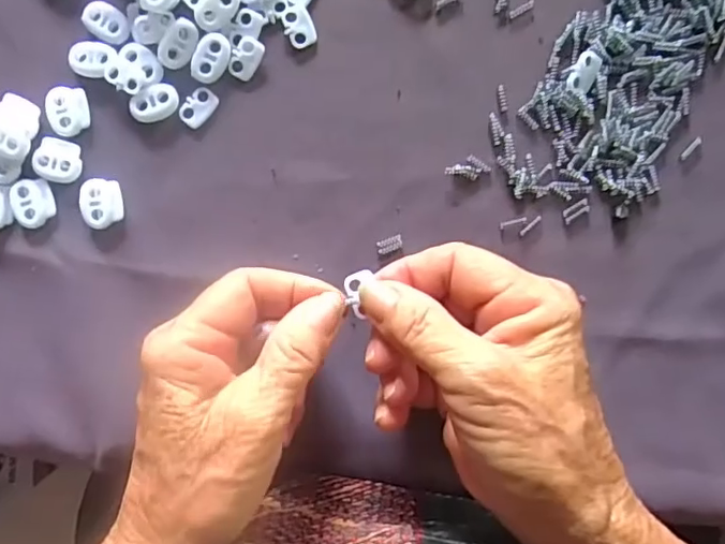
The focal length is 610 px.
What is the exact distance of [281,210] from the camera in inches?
11.01

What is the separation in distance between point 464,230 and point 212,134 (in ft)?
0.406

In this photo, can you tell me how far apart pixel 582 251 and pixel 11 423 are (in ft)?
0.903

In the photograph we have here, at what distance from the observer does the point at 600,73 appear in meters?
0.277

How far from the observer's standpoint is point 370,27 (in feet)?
0.907

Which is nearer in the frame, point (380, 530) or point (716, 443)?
point (380, 530)

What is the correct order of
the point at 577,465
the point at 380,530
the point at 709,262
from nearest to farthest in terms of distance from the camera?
the point at 577,465, the point at 380,530, the point at 709,262

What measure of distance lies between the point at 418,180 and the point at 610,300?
0.338 feet

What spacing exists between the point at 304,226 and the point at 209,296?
0.067m

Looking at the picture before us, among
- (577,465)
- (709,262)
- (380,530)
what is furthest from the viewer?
(709,262)

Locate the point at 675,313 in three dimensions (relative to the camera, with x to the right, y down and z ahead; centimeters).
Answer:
(14.0, 1.8, 28.8)

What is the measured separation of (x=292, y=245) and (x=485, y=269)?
0.092 meters

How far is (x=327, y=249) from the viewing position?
0.922 ft

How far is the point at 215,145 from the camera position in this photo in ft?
0.909

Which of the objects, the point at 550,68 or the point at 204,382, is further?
the point at 550,68

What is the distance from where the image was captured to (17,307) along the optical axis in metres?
0.276

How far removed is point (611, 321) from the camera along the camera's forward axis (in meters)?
0.289

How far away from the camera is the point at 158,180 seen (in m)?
0.277

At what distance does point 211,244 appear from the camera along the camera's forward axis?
0.281 metres

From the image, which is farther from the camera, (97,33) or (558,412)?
(97,33)

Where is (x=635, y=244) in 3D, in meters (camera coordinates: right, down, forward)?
(0.122, -0.013, 0.285)

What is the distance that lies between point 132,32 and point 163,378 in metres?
0.160

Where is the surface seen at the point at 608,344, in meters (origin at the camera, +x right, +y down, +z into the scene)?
(0.111, 0.033, 0.290)
